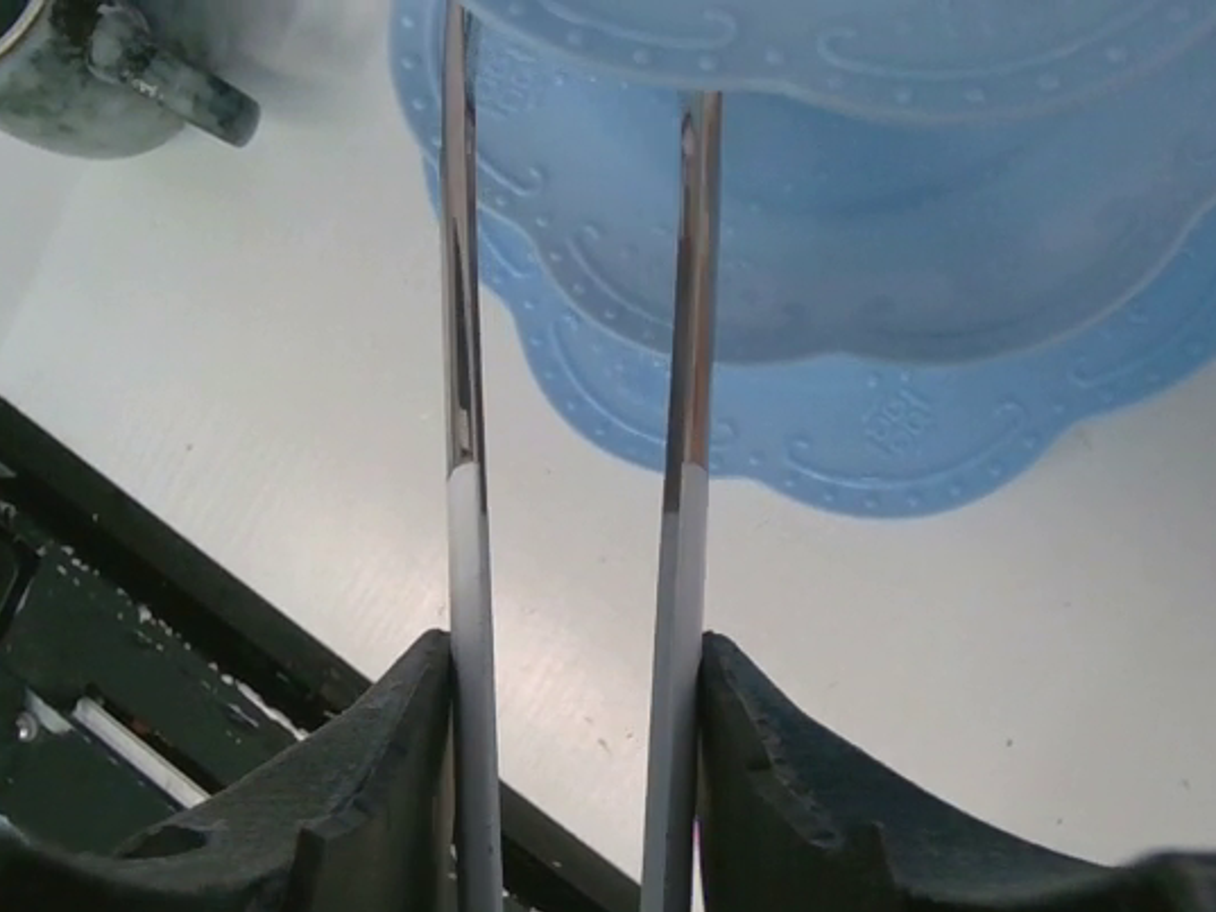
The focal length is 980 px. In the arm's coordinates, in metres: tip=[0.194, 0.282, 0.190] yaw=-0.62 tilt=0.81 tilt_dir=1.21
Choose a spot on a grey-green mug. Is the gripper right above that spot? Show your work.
Grey-green mug: pixel (78, 73)
Where the gripper would land: (725, 531)
Offset right in the image ~ -0.189 m
Offset up in the image ~ 0.142 m
Image right, in the arm's axes = (cos(yaw), sin(yaw)) = (cos(-0.62), sin(-0.62)) = (0.814, -0.581)
Image up, in the arm's axes = (-sin(yaw), cos(yaw)) = (0.581, 0.814)
Move = offset right * image right + offset up * image up = -0.189 * (0.814, -0.581) + 0.142 * (0.581, 0.814) = (-0.071, 0.225) m
Goal = tip + move = (0.194, 0.282) + (-0.071, 0.225) = (0.123, 0.507) m
Length of the move = sqrt((-0.071)**2 + 0.225**2) = 0.236 m
Lined up (within 0.02 m)? 0.236 >= 0.02, so no
